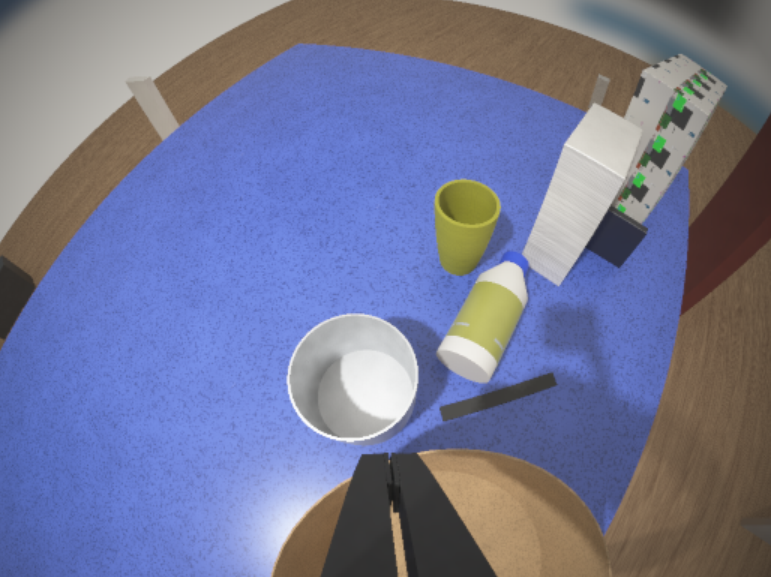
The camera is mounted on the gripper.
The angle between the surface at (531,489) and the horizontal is 82 deg.
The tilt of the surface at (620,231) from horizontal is 90 deg.
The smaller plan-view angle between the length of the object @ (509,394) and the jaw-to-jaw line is 12 deg.
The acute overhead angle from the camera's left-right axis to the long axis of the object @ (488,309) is 59 deg.
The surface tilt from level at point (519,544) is 0 deg.
